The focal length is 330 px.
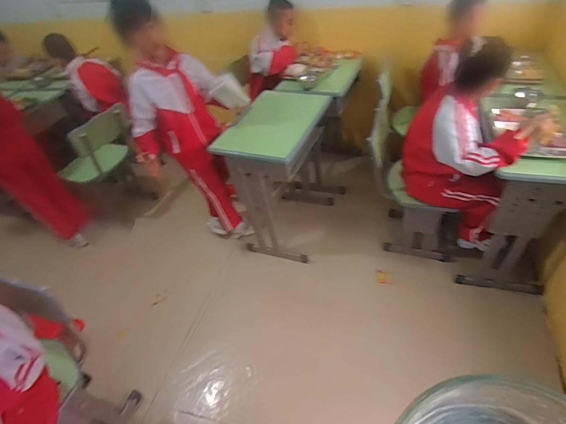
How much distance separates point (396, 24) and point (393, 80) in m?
0.33

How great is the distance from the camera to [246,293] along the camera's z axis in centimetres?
174.7

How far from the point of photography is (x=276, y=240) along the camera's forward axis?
1.95m

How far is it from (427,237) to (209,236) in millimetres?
1349

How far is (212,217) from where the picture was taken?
2.13 m

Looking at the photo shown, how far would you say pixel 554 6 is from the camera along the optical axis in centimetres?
139.7

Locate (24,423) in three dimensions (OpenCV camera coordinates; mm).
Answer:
(-715, 592, 992)

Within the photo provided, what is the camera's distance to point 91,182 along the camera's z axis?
2.20 metres

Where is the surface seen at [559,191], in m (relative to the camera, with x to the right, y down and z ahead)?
(1.041, -0.075, 1.149)

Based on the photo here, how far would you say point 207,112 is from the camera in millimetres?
1582

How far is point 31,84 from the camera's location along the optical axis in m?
2.29

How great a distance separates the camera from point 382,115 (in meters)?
1.53

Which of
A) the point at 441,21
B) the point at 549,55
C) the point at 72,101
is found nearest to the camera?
the point at 549,55

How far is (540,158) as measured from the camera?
106.3cm

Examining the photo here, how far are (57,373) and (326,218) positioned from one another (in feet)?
4.73

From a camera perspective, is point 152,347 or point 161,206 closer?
point 152,347

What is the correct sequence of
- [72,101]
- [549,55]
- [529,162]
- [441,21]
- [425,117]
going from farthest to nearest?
[72,101], [441,21], [549,55], [425,117], [529,162]

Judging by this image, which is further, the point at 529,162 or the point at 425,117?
the point at 425,117

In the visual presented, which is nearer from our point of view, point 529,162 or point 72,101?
point 529,162

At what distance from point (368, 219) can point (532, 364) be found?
3.453ft

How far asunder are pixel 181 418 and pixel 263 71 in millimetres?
1821

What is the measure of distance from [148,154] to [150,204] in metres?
0.86

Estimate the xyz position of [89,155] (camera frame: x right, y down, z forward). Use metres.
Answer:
(-1.082, -0.320, 1.969)
